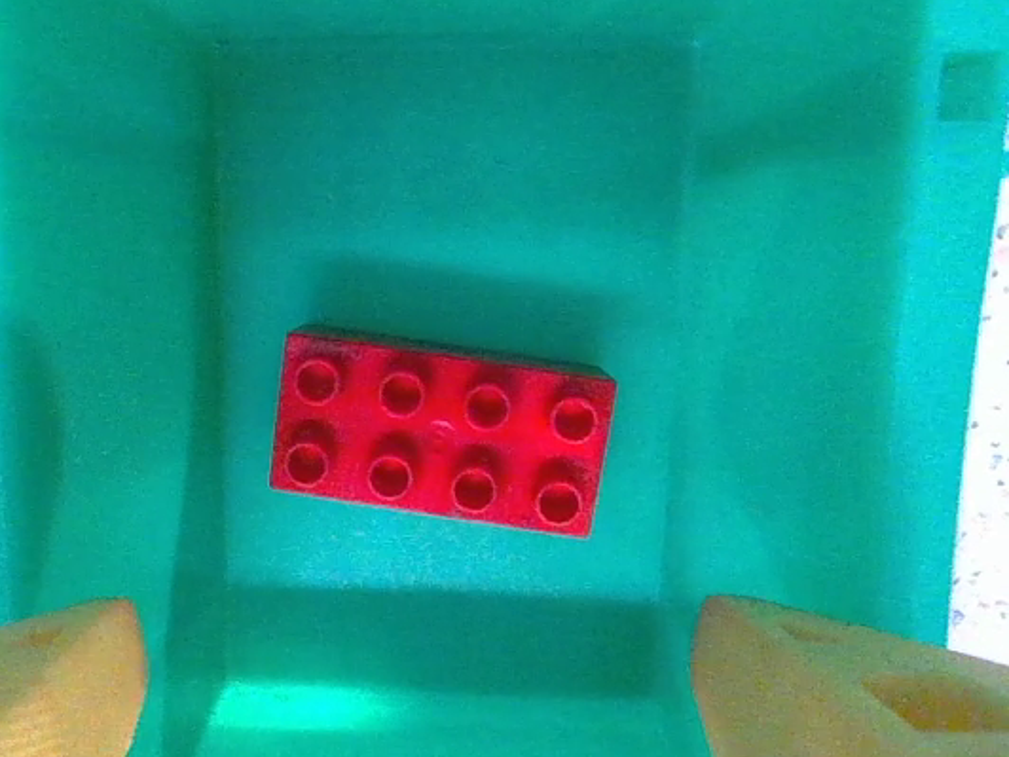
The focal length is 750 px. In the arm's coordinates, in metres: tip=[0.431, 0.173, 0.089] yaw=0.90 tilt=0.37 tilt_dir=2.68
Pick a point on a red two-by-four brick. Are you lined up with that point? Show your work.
Red two-by-four brick: at (444, 431)
Spot straight below the gripper: (436, 513)
Gap right in the image ≈ 0.002 m
Gap up in the image ≈ 0.017 m
Image right, in the arm's axes = (cos(yaw), sin(yaw)) = (cos(0.90), sin(0.90)) = (0.622, 0.783)
Image up, in the arm's axes = (-sin(yaw), cos(yaw)) = (-0.783, 0.622)
Move = gap right × image right + gap up × image up = 0.002 × (0.622, 0.783) + 0.017 × (-0.783, 0.622) = (-0.012, 0.012) m
Target = tip + move = (0.431, 0.173) + (-0.012, 0.012) = (0.419, 0.185) m
Distance to move = √((-0.012)² + 0.012²) = 0.017 m
Lined up (within 0.02 m)? 0.017 < 0.02, so yes
